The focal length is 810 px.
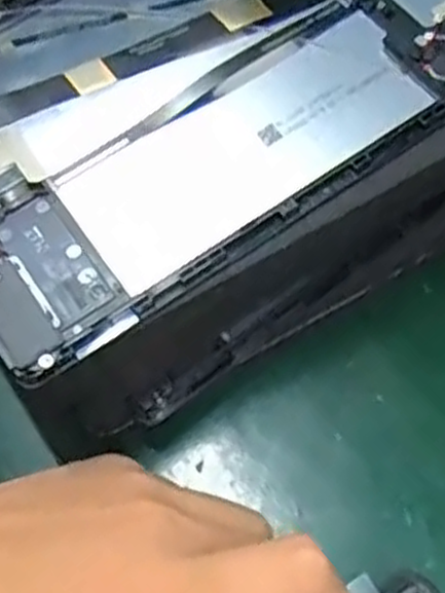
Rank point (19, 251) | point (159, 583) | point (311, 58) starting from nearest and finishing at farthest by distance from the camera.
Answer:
1. point (159, 583)
2. point (19, 251)
3. point (311, 58)

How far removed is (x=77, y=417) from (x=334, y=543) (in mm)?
108

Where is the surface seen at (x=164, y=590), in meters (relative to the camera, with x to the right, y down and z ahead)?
(-0.016, 0.083, 0.229)

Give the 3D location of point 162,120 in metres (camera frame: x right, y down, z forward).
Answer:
(-0.022, -0.064, 0.294)

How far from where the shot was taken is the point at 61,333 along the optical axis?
10.12 inches

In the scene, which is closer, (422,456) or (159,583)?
(159,583)

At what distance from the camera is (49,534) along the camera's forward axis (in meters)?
0.242

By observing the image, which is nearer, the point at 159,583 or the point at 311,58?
the point at 159,583

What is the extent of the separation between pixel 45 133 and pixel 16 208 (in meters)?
0.034

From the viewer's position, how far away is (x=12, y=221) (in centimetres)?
27.6

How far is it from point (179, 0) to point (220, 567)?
0.698ft

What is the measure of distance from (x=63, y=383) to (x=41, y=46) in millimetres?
139

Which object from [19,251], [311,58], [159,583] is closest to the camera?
[159,583]

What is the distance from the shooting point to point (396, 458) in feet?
1.037

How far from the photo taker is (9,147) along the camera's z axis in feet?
0.960

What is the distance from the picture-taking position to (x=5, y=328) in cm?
25.7

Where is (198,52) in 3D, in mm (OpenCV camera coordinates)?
(-9, -92, 303)

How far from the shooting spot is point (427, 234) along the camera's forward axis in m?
0.335

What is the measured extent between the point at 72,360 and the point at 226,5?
154mm

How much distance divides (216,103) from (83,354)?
0.106 metres

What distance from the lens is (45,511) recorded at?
0.251 m

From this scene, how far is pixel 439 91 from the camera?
0.291 m

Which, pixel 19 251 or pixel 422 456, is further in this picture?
pixel 422 456
